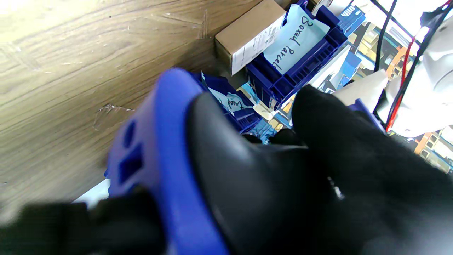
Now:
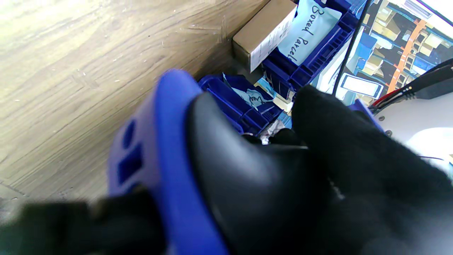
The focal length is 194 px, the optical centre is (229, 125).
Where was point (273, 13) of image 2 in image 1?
[261, 16]
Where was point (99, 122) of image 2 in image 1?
[43, 110]
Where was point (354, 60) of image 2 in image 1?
[338, 76]
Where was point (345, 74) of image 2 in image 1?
[329, 89]
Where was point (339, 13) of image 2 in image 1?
[328, 27]
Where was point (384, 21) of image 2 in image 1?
[370, 43]
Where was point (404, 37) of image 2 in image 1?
[386, 61]
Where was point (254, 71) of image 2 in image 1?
[236, 74]
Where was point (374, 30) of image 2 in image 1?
[360, 51]
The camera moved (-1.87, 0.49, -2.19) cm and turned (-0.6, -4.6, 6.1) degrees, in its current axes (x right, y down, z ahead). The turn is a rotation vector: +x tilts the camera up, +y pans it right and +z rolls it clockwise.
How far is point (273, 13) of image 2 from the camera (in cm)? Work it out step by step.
Match in image 1: (261, 16)
Lens distortion: small
With the camera's turn undone = (261, 16) rotated by (0.6, 4.6, -6.1) degrees = (265, 8)
Disparity in x = 265 - 273 = -8 px, too small to triangulate
Depth by eye ~ 33.8 cm
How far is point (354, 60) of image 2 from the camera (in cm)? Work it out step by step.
Match in image 1: (338, 76)
Lens distortion: small
With the camera's turn undone = (338, 76) rotated by (0.6, 4.6, -6.1) degrees = (353, 59)
Disparity in x = 353 - 354 = -1 px, too small to triangulate
Depth by eye ~ 82.5 cm
